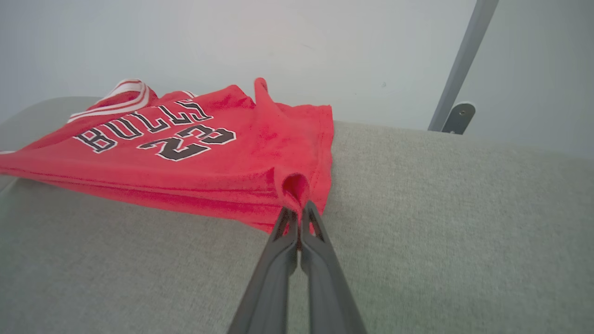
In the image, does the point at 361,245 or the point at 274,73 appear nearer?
the point at 361,245

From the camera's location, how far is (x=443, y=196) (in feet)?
0.699

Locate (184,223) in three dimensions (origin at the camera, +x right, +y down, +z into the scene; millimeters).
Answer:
(-105, 53, 214)

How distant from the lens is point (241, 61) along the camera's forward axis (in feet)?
1.592

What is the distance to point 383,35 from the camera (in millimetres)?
365

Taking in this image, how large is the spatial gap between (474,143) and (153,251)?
35.3cm

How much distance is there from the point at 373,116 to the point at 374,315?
0.410 metres

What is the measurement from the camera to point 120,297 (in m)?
0.179

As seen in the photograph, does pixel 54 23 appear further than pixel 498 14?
Yes

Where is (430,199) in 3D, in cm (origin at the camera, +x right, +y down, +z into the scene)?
(12.5, 3.0, 21.1)

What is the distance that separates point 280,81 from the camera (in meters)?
0.494

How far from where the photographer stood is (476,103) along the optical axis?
47.8 cm

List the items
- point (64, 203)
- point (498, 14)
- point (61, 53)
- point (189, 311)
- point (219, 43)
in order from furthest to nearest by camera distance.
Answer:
point (61, 53), point (219, 43), point (498, 14), point (64, 203), point (189, 311)

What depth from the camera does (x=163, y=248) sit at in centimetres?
20.0

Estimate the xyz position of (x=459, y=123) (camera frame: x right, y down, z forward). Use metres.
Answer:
(0.376, -0.103, 0.519)

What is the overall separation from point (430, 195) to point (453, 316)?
0.099 meters

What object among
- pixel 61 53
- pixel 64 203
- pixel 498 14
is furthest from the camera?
pixel 61 53

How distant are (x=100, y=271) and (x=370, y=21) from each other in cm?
46.2

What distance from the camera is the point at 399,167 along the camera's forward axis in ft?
0.791

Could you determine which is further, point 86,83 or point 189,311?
point 86,83

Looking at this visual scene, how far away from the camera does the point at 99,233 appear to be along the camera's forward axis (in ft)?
0.712

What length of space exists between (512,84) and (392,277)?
49.6 cm

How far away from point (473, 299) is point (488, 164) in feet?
0.485
